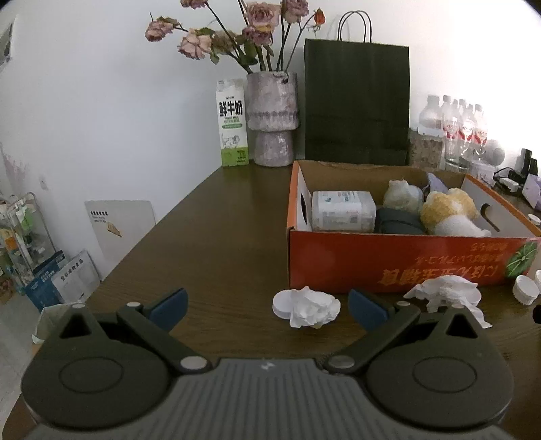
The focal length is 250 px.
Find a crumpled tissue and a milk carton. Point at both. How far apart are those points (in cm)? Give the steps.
Crumpled tissue: pixel (313, 310), depth ≈ 18.5 cm
Milk carton: pixel (233, 125), depth ≈ 60.6 cm
Difference across the image ≈ 34.6 cm
Depth difference = 60.6 - 18.5 = 42.1 cm
Total distance = √(difference across the image² + depth difference²) = √(34.6² + 42.1²) = 54.5 cm
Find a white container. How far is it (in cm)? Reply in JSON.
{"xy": [343, 211], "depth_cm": 30.7}
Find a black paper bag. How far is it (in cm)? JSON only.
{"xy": [356, 101], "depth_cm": 50.9}
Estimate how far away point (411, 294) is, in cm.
20.9
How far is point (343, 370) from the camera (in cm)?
5.5
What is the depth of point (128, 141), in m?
0.782
